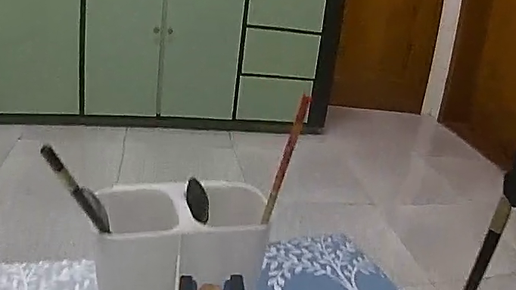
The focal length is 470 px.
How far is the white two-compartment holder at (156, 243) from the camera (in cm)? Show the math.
Actual size ≈ 13.6 cm
Edges: (96, 264), (264, 251)
Apparent size = √((264 - 96)² + (264 - 251)²) = 169 px
Distance from the camera = focal length · actual size / apparent size = 470 · 13.6 / 169 = 37.8 cm
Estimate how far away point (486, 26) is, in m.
2.433
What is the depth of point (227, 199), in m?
0.423
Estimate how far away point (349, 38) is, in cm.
266.0
